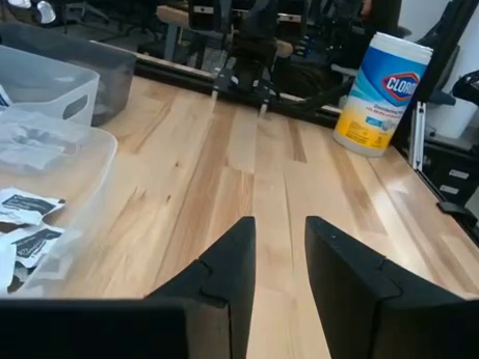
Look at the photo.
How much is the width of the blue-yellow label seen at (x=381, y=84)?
0.102 m

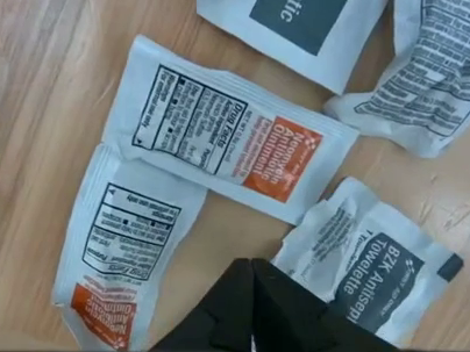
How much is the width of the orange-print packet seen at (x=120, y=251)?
0.028 m

